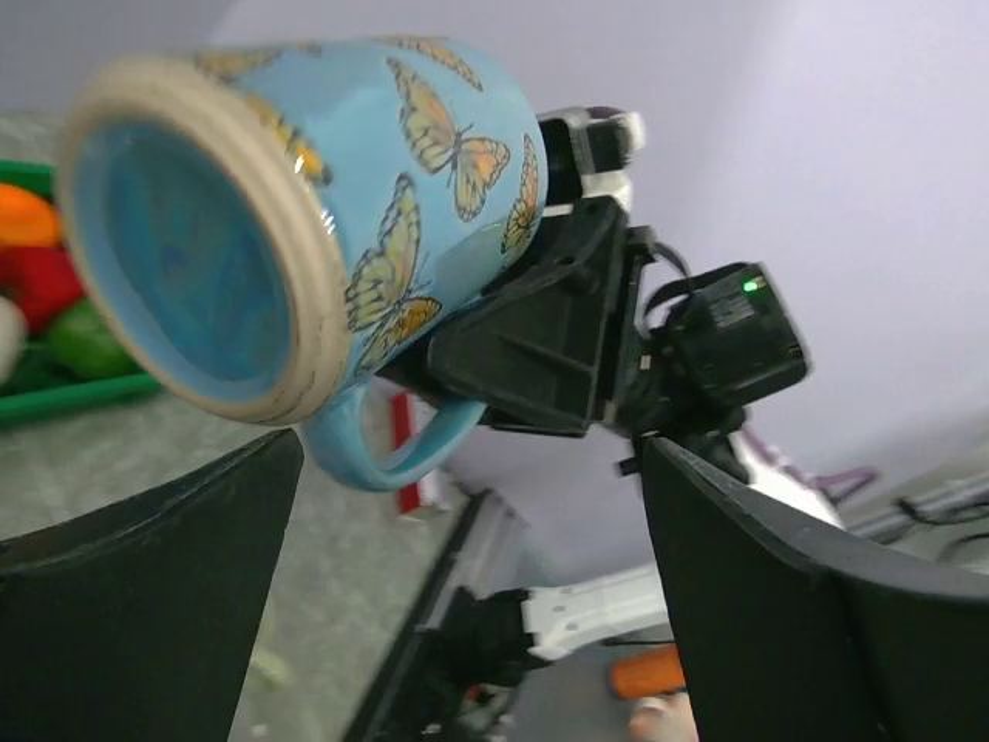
In a top-to-bottom list of what's in the photo, would the handle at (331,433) be placed after the mug?
=> Yes.
If a hand at the photo's centre reaches for the mug, does it go left or right?
=> Left.
Should a rope on the handle be pulled leftwards to centre it in the frame?
=> No.
After a left-right mirror of this image, would the handle sit in the right or left half?
=> Right.
Which fits the blank to make this true, closer to or farther from: 'the handle is ___ the camera than the mug'?
=> Farther from.
